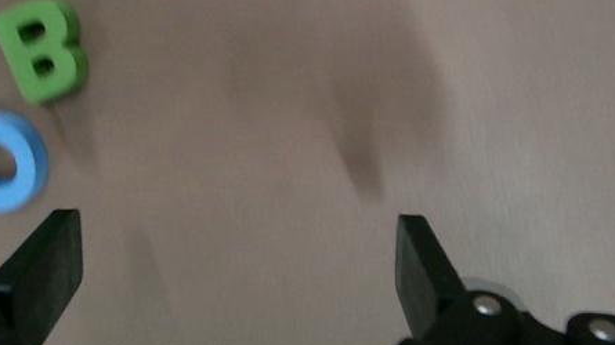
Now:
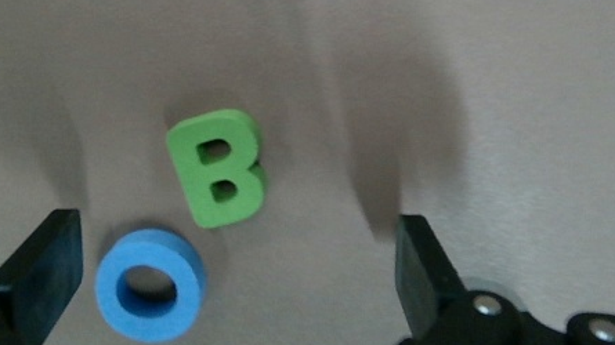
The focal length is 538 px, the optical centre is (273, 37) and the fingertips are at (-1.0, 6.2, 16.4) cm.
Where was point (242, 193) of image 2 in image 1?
[59, 69]
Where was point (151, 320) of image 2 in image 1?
out of view
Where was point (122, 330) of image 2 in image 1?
out of view
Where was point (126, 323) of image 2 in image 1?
out of view
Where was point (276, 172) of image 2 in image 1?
[101, 54]
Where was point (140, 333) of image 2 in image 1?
out of view
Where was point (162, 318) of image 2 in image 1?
[4, 188]
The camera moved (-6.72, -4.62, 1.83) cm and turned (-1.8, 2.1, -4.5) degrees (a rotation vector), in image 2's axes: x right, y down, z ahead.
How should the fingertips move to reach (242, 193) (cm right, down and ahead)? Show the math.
Same point in image 1: (59, 69)
Lens distortion: small
Without the rotation = (59, 69) rotated by (1.8, -2.1, 4.5) degrees = (35, 35)
Shift in x = 35 − 242 = -207 px
Pixels from centre = 35 − 273 = -238 px
Depth = (focal length × move right − pixels from centre × move ahead) ÷ shift = (538 × (-6.72) − (-238) × 1.83) ÷ (-207) = (-3615.36 − (-435.54)) ÷ (-207) = -3179.82 ÷ (-207) = 15.4 cm
Right of the camera = (x − centre x) × depth ÷ focal length = (242 − 273) × 15.4 ÷ 538 = -0.9 cm
Down from the camera = (y − centre y) × depth ÷ focal length = (193 − 37) × 15.4 ÷ 538 = 4.5 cm
Offset = (right, down, depth) − fingertips = (-0.9, 4.5, 15.4) − (-1.0, 6.2, 16.4) = (0.1, -1.7, -1.0) cm
Would closing now pinch that exact spot? no
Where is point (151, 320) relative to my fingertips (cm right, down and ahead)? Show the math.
Same point in image 1: out of view, so can't triangulate
Depth by eye ≈ 16.0 cm
Right of the camera = (x − centre x) × depth ÷ focal length = (151 − 273) × 16.0 ÷ 538 = -3.6 cm
Down from the camera = (y − centre y) × depth ÷ focal length = (320 − 37) × 16.0 ÷ 538 = 8.4 cm
Offset = (right, down, depth) − fingertips = (-3.6, 8.4, 16.0) − (-1.0, 6.2, 16.4) = (-2.6, 2.2, -0.4) cm
Would closing now pinch that exact spot? no
